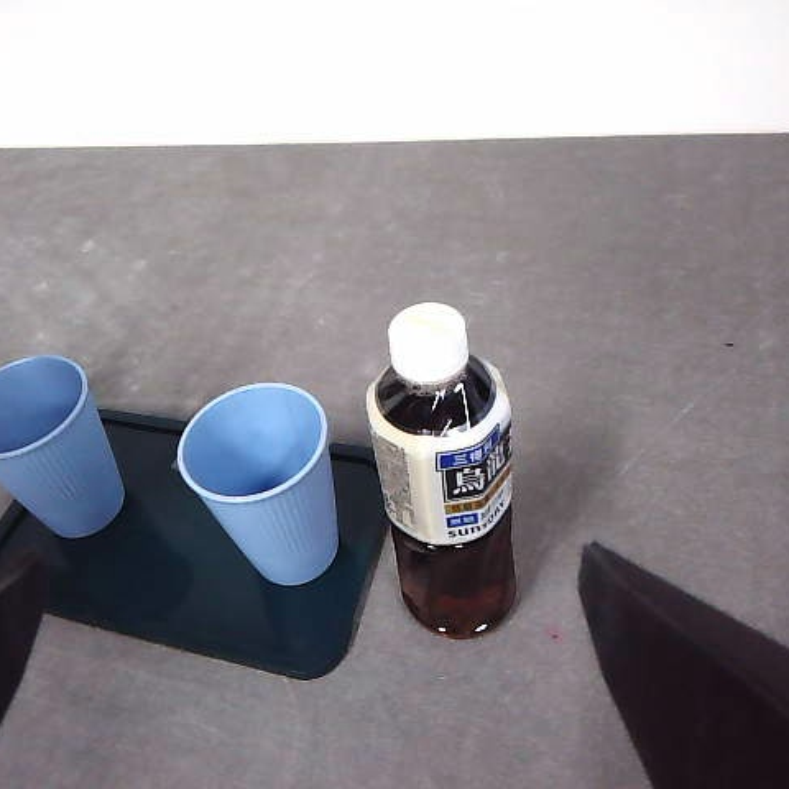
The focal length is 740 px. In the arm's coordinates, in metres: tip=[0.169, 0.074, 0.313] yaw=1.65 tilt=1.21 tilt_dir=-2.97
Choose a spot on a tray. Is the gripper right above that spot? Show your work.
Tray: at (170, 576)
Where the gripper would land: below the picture
Gap right in the picture: about -0.159 m
Gap up in the picture: about 0.199 m
Picture right, in the arm's axes = (cos(yaw), sin(yaw)) = (cos(1.65), sin(1.65)) = (-0.079, 0.997)
Picture up, in the arm's axes = (-sin(yaw), cos(yaw)) = (-0.997, -0.079)
Move = gap right * picture right + gap up * picture up = -0.159 * (-0.079, 0.997) + 0.199 * (-0.997, -0.079) = (-0.186, -0.174) m
Goal = tip + move = (0.169, 0.074) + (-0.186, -0.174) = (-0.017, -0.100) m
Distance to move = sqrt((-0.186)^2 + (-0.174)^2) = 0.255 m
Lined up (within 0.02 m)? 0.255 >= 0.02, so no
